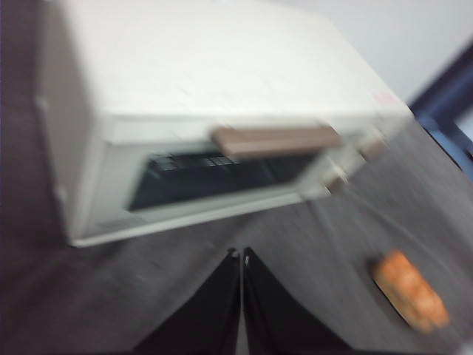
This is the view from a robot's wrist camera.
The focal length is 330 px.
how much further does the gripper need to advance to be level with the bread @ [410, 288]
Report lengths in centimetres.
27.0 cm.
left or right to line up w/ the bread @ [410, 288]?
Right.
